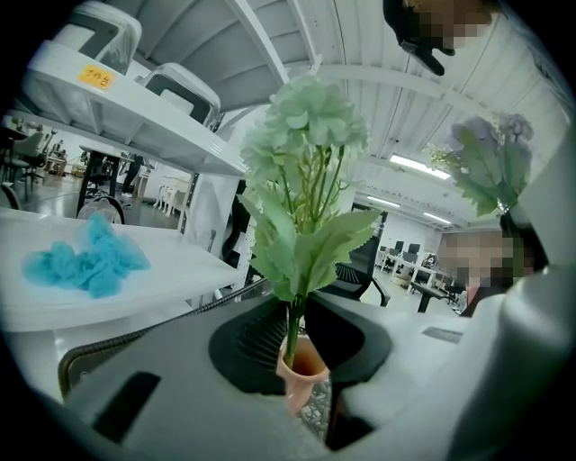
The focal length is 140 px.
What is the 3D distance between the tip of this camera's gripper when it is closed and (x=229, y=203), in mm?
839

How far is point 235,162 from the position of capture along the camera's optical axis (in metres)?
0.312

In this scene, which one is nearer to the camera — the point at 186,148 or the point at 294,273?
the point at 294,273

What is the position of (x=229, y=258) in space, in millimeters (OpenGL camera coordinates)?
(-452, -215, -953)

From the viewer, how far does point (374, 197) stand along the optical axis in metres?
3.929

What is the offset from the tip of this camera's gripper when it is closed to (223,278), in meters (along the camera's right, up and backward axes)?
(-0.248, -0.124, -0.340)

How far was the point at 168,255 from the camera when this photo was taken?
1.313 ft

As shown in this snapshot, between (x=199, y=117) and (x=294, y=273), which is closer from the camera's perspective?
(x=294, y=273)

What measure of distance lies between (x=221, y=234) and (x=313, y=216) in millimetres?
846

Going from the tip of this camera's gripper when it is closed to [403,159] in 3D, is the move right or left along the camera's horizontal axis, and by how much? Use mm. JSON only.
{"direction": "right", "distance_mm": 1817}

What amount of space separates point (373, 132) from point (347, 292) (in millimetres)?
2634

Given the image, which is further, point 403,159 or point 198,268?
point 403,159

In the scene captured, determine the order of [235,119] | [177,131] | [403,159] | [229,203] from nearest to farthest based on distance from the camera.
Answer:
[177,131]
[235,119]
[229,203]
[403,159]

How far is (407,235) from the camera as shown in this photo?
3.664 metres

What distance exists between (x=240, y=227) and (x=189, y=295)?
668 millimetres

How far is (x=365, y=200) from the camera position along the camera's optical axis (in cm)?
405.1

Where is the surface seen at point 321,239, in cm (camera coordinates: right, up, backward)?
(2.0, -0.6, -8.4)

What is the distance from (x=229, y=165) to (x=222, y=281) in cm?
38.5

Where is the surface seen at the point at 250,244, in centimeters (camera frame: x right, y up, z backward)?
(-16.9, -6.2, -57.4)

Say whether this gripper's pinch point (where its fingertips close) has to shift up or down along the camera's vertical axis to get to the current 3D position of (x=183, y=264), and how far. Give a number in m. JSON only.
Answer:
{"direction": "down", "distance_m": 0.067}

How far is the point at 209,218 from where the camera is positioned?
0.750 m

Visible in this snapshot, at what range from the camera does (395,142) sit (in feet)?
6.153

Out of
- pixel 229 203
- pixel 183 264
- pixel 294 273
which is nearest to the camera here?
pixel 294 273

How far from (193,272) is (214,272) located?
0.080 metres

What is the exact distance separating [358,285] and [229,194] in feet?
3.635

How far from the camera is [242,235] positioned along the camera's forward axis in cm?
92.7

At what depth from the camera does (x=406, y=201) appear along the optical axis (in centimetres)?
355.5
